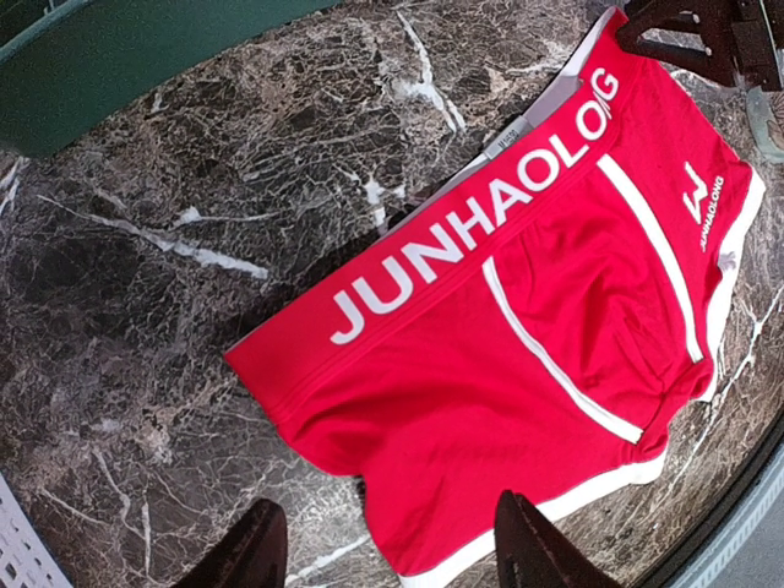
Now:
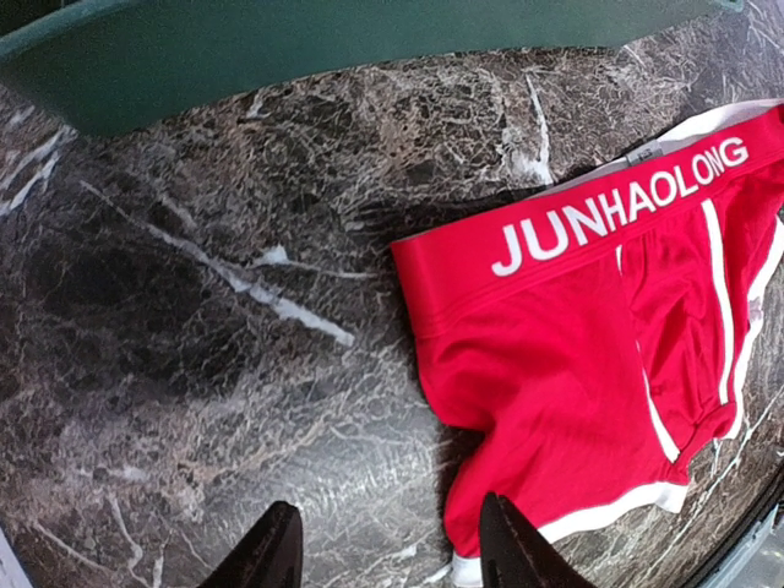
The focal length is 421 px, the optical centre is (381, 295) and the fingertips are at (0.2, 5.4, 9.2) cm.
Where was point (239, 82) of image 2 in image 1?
[137, 87]
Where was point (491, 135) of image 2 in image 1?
[367, 71]
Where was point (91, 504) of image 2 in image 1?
[82, 461]
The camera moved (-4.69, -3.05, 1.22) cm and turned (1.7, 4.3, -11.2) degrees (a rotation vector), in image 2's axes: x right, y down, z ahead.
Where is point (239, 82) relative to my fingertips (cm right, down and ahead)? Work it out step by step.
Same point in image 1: (137, 87)
Lens distortion: too large to triangulate
Depth ~ 11.9 cm
Right of the camera ~ -4.6 cm
Down from the camera ~ -6.9 cm
Offset = (right, down, depth) - fingertips = (-4.6, -6.9, 11.9) - (0.2, 5.4, 9.2) = (-4.8, -12.3, 2.7) cm
Between the fingers? no
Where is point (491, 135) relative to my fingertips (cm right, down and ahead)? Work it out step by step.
Same point in image 1: (367, 71)
Lens distortion: significant, but it mostly cancels in the depth
Corrected for the turn = (367, 71) rotated by (-1.7, -4.3, 11.2) degrees = (378, 85)
Disparity in x = 378 - 491 = -113 px
Pixels from centre = 378 - 381 = -3 px
Depth = (focal length * move right - pixels from centre * move ahead) / disparity = (421 * (-4.69) - (-3) * 1.22) / (-113) = (-1974.49 - (-3.66)) / (-113) = -1970.83 / (-113) = 17.4 cm
Right of the camera ~ 4.9 cm
Down from the camera ~ -7.1 cm
Offset = (right, down, depth) - fingertips = (4.9, -7.1, 17.4) - (0.2, 5.4, 9.2) = (4.7, -12.5, 8.2) cm
Between the fingers? no
